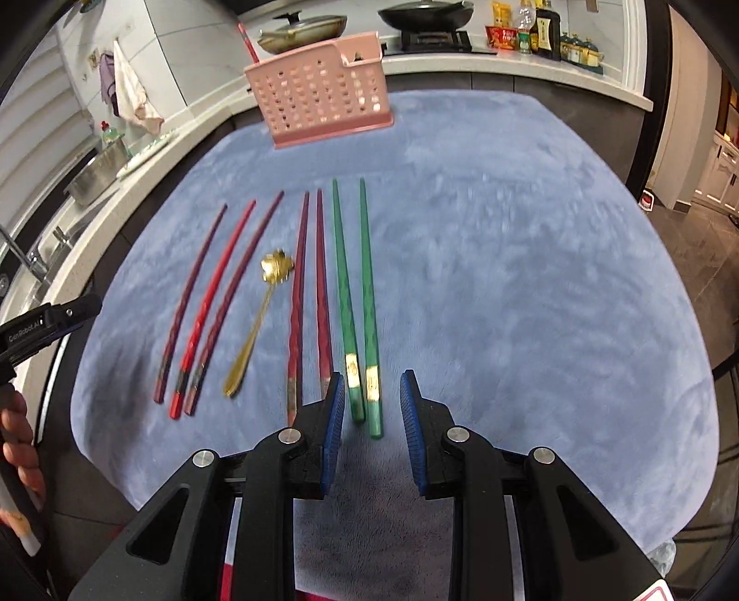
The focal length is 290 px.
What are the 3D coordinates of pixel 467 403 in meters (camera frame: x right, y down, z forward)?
(0.051, 0.049, 0.141)

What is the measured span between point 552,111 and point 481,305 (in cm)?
80.0

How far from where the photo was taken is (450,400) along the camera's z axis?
5.66 inches

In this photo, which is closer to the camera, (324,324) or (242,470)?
(242,470)

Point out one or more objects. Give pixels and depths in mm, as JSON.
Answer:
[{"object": "green chopsticks", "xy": [369, 305], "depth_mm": 185}]

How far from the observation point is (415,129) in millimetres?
323

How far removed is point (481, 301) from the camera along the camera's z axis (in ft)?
0.563

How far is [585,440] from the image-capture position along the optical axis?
0.365 ft

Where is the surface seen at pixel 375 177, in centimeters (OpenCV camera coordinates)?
(0.4, -13.4, 26.8)

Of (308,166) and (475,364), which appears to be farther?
(308,166)

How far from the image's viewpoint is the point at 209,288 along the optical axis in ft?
0.737

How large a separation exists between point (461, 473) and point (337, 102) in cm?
40.9

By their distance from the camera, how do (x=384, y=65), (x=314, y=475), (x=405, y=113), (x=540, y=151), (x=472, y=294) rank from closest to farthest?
(x=314, y=475)
(x=472, y=294)
(x=540, y=151)
(x=405, y=113)
(x=384, y=65)

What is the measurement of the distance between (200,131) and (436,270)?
697 mm

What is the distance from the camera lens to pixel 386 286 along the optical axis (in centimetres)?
19.2

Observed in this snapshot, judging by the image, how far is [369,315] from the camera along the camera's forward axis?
18.1 cm

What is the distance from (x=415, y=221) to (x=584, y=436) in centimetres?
19.5

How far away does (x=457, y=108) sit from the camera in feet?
1.160
